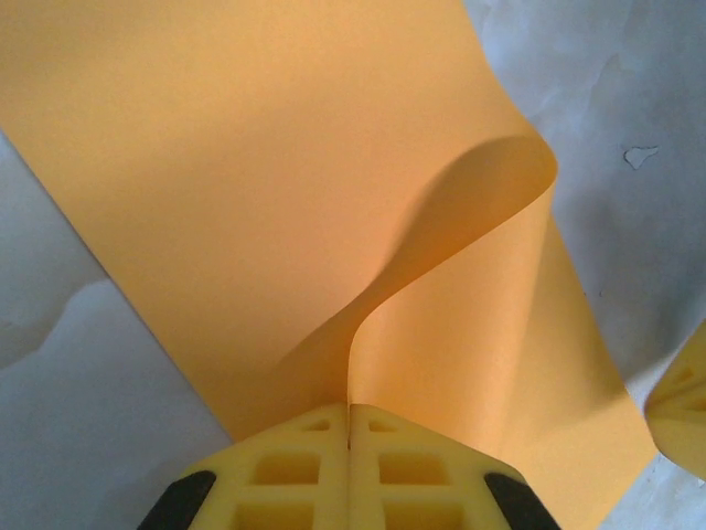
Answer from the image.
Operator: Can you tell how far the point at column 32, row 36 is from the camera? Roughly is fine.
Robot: Maybe 7 centimeters.
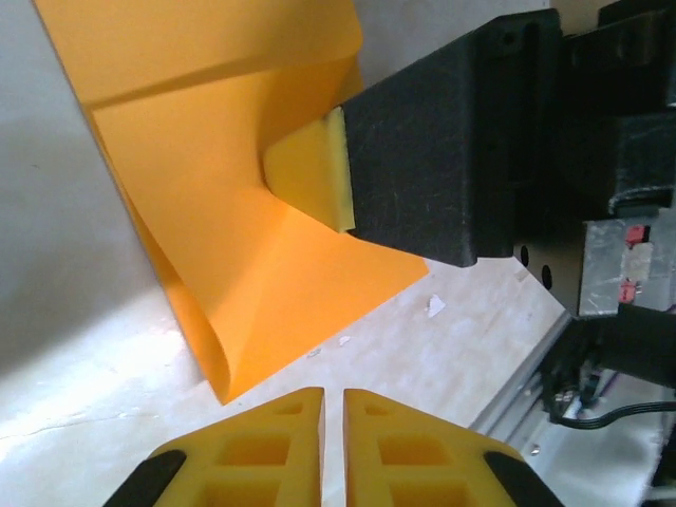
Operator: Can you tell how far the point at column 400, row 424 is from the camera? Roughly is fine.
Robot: Maybe 7 centimeters.
